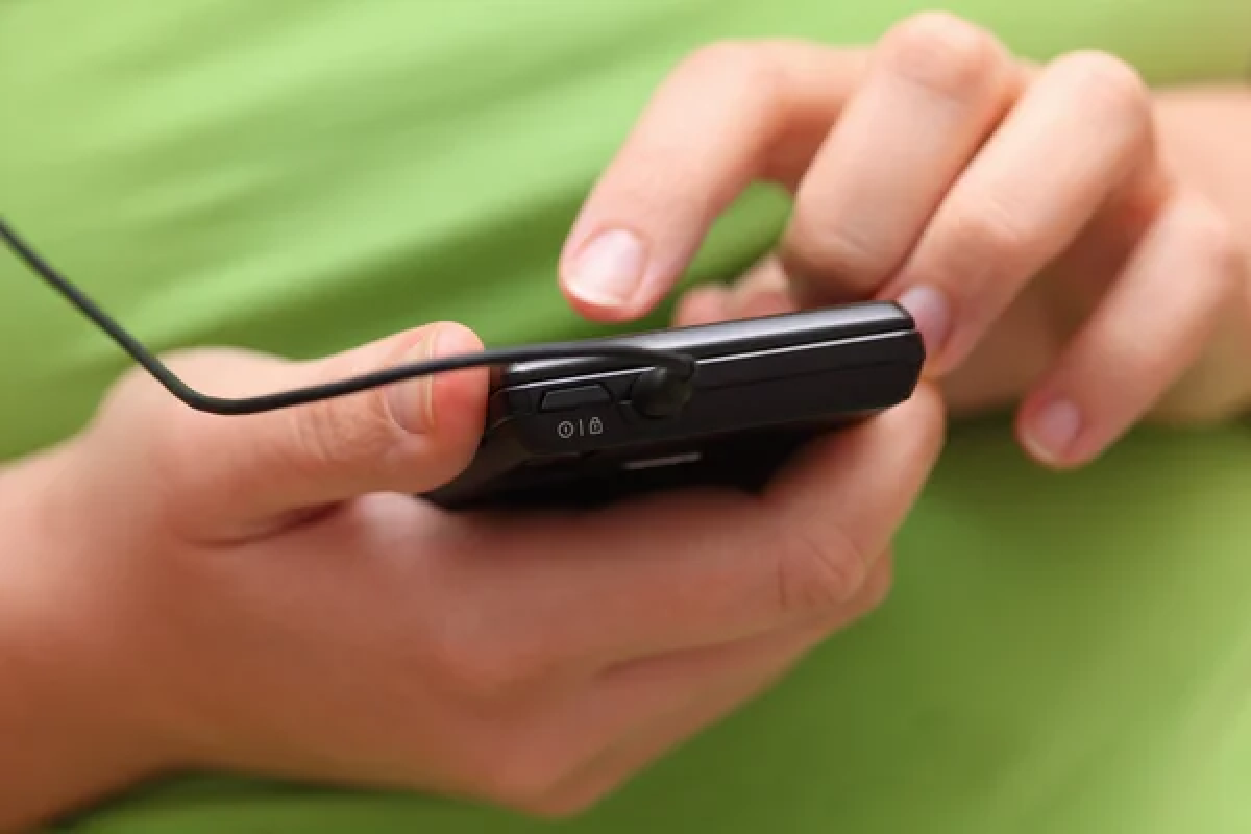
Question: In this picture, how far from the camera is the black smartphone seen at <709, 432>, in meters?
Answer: 0.256 m

